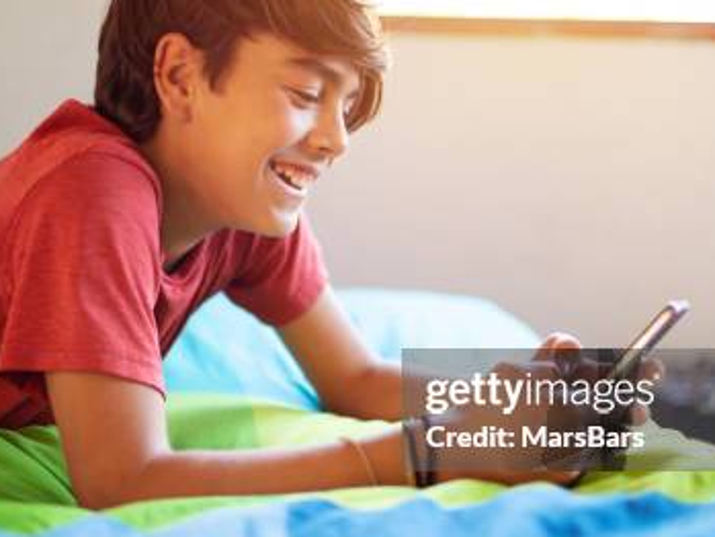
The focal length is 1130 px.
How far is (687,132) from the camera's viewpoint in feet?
7.15

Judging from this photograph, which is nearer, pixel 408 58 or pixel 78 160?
pixel 78 160

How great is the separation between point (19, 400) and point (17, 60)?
1.20 metres

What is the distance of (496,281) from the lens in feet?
7.26

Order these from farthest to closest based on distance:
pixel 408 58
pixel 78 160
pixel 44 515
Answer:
1. pixel 408 58
2. pixel 78 160
3. pixel 44 515

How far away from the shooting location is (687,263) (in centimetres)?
221

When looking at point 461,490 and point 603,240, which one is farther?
point 603,240

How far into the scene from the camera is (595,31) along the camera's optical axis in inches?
84.9

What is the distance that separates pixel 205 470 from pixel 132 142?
13.2 inches

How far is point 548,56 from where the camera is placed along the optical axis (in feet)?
7.11

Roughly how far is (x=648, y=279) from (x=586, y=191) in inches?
8.2

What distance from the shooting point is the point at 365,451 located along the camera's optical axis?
0.93 meters

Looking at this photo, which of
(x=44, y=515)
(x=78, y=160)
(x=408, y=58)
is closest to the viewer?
(x=44, y=515)

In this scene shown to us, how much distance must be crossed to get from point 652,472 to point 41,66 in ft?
5.13

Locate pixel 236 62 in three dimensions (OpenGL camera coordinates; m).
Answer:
(-0.11, 0.18, -1.01)

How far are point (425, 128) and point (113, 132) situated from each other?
1187 mm

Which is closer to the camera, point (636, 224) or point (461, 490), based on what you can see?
point (461, 490)

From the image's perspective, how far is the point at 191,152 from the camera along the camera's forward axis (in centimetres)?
105

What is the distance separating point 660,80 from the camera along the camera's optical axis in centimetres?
217

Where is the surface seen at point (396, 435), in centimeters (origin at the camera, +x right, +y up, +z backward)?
(3, -14, -93)

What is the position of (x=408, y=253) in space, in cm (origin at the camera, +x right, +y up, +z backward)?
(10, 3, -220)

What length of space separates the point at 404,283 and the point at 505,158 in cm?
31

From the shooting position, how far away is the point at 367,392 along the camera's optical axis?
1.30 metres
